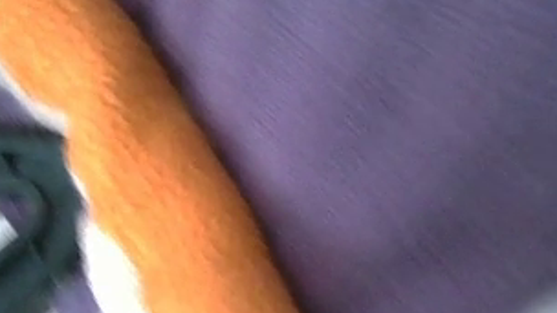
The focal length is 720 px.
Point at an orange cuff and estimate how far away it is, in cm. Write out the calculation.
Location: (171, 231)
Opposite edges: (87, 268), (243, 200)
Span in pixels = √((243 - 87)² + (268 - 200)²) = 170 px
Physical span ≈ 2.4 cm
Distance = focal length · physical span / span in pixels = 720 · 2.4 / 170 = 10.2 cm
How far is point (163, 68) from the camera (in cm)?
11.6
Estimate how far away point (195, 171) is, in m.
0.10
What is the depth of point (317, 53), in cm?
9.4
